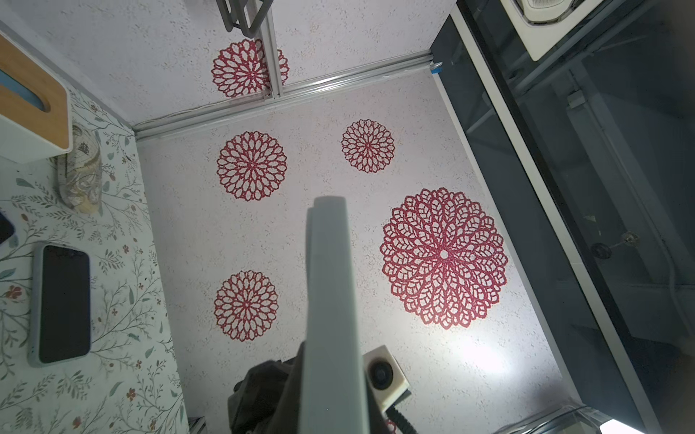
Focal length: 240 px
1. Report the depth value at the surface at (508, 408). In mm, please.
671mm
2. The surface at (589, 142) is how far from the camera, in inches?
70.4in
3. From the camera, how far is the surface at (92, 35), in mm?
463mm
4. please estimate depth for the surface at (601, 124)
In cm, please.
167.7cm
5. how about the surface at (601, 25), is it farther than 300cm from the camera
no
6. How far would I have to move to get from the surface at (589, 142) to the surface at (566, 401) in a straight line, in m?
1.940m
